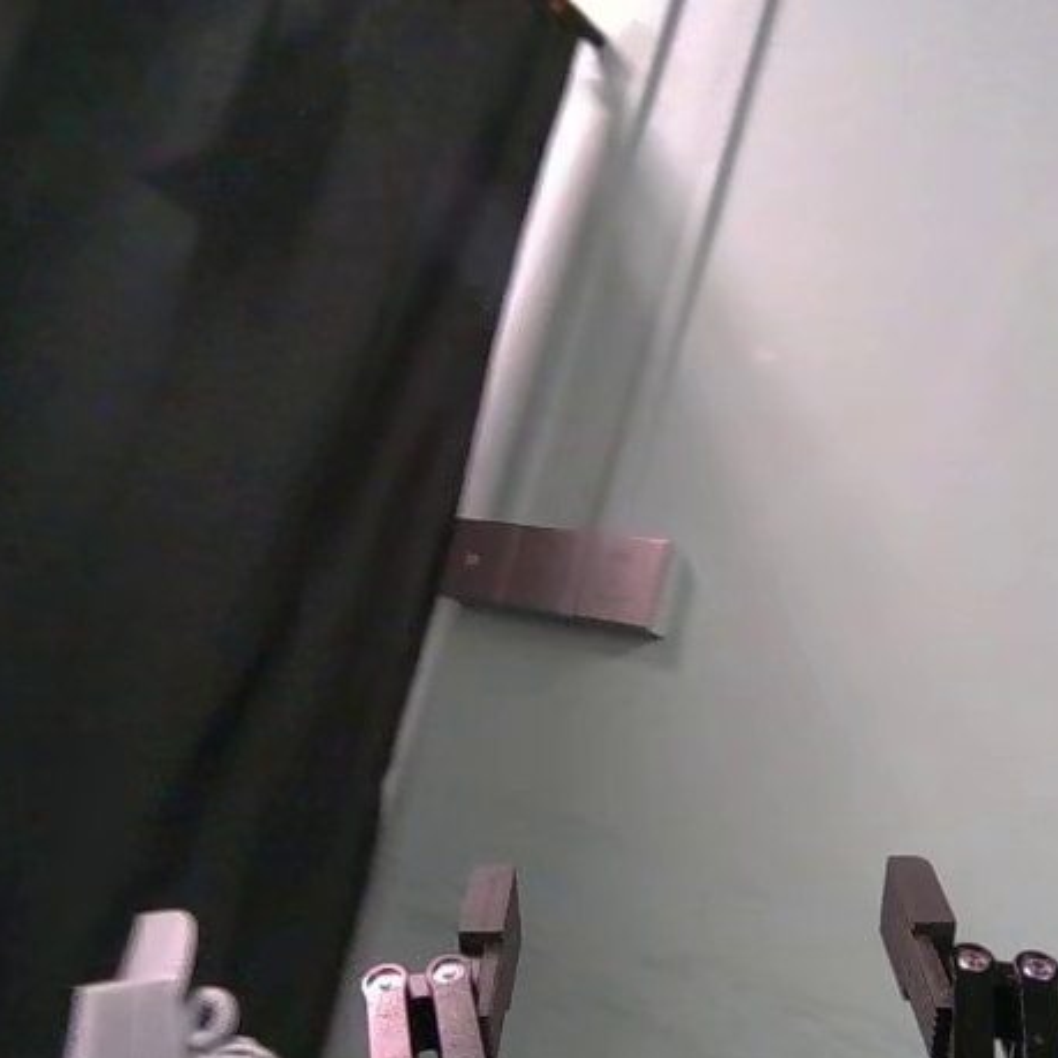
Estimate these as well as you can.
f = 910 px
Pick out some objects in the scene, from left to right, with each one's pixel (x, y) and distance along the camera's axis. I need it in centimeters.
- brown rectangular block: [478, 554], 92.9 cm
- brown rectangular block: [542, 563], 88.6 cm
- brown rectangular block: [625, 582], 83.6 cm

